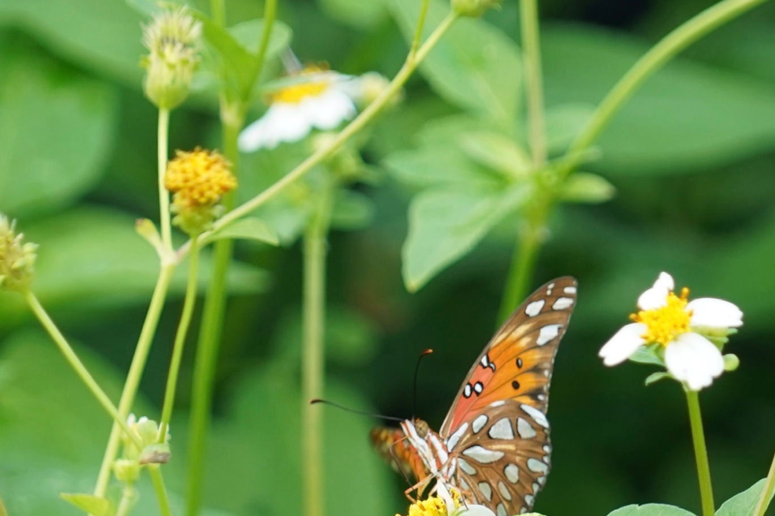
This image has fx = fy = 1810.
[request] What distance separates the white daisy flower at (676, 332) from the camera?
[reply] 280 millimetres.
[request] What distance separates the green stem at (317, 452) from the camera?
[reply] 417 millimetres.
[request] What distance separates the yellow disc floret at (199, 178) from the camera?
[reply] 307 millimetres.
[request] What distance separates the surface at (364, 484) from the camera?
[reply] 527 millimetres.
